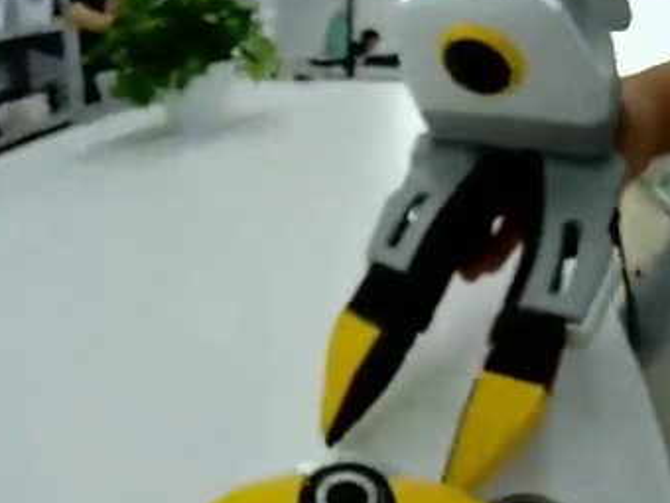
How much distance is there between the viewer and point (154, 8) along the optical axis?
61.6 centimetres

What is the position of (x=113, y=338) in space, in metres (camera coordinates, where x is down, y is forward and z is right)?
(0.047, 0.210, -0.125)

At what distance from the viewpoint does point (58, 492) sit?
0.395ft

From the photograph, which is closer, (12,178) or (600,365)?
(600,365)

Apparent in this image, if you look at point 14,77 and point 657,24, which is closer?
point 14,77

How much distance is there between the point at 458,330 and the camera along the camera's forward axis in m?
0.220

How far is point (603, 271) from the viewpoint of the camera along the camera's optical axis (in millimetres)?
113

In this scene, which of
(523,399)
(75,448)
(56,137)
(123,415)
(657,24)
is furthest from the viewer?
(657,24)

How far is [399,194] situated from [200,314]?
0.442 ft

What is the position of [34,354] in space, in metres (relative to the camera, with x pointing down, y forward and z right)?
(0.056, 0.193, -0.175)

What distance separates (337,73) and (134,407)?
6.588 ft

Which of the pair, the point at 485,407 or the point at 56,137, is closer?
the point at 485,407

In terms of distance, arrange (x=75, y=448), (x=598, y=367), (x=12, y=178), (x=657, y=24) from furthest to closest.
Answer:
1. (x=657, y=24)
2. (x=12, y=178)
3. (x=598, y=367)
4. (x=75, y=448)

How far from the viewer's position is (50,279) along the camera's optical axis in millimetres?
267

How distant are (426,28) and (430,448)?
6.02 inches

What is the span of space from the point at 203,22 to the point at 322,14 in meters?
4.428

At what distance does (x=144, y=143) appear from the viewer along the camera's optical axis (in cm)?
68.6

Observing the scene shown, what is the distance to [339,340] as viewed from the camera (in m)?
0.154

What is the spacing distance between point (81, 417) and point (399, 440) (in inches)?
5.65

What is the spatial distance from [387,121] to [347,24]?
1320 millimetres

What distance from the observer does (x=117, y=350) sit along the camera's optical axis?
202mm

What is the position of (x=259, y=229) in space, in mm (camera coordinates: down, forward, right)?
(-18, 336, -61)

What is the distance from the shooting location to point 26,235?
13.54 inches
